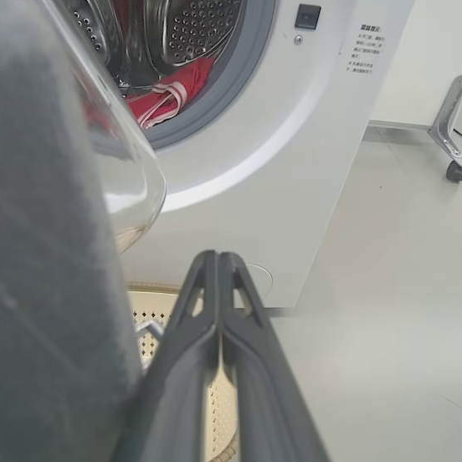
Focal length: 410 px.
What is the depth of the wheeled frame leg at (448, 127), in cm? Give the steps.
Physical span ≈ 24.8 cm
Edge pixels: (447, 94), (452, 180)
Span in the image = √((452 − 447)² + (180 − 94)²) = 86 px
Distance from the camera = focal length × physical span ÷ span in the image = 410 × 24.8 ÷ 86 = 118.2 cm
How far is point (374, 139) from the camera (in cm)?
123.3
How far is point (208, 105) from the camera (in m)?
0.43
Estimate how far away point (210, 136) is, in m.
0.45
